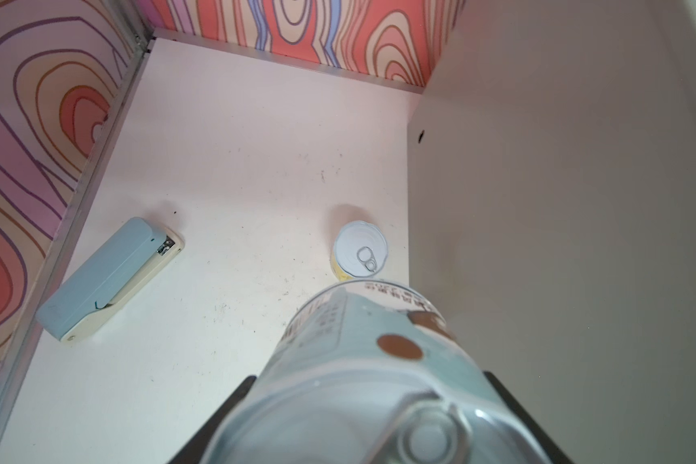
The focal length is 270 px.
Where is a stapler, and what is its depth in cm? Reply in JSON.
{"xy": [143, 246], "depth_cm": 31.6}
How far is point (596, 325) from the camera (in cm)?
14.3
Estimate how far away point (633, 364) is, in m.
0.12
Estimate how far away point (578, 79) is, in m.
0.17
